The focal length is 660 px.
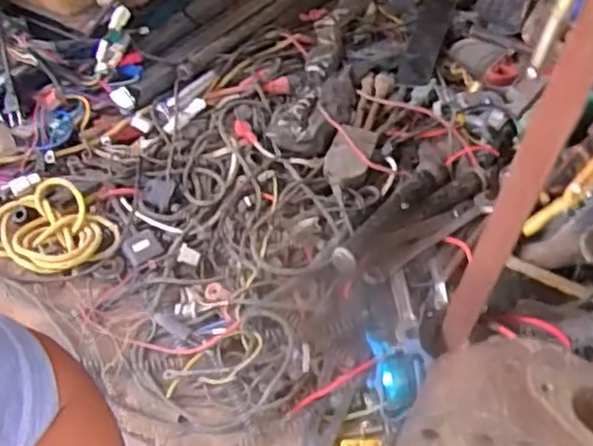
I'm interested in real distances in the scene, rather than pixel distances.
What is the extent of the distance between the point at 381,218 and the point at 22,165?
1.309ft

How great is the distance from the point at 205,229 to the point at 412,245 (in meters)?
0.212

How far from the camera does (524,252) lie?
23.35 inches

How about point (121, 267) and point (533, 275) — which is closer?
point (533, 275)

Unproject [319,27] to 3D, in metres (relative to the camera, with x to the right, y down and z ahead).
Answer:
(0.032, -0.280, 0.944)

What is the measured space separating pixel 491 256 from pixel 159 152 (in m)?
0.387

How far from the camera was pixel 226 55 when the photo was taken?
83.5cm

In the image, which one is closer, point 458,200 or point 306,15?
point 458,200

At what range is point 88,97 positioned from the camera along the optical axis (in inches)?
29.71

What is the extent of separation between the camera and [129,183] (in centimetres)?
70.3

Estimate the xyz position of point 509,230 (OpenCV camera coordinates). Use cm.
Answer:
(16.1, 0.6, 49.7)

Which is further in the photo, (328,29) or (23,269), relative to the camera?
(328,29)

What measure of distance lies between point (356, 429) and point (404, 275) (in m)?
0.161

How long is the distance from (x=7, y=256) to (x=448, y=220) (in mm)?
449

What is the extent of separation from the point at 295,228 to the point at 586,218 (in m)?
0.274

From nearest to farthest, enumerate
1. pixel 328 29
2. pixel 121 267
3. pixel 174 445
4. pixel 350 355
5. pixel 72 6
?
pixel 174 445 → pixel 350 355 → pixel 121 267 → pixel 72 6 → pixel 328 29

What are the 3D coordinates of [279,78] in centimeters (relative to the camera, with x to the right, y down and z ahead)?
(-2.1, -18.1, 82.5)

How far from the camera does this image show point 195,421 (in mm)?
553

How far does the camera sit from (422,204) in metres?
0.673

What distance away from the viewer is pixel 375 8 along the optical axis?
0.999 metres

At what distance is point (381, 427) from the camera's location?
558mm

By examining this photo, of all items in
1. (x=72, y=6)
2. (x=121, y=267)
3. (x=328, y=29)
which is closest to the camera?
(x=121, y=267)

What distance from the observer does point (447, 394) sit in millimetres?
441
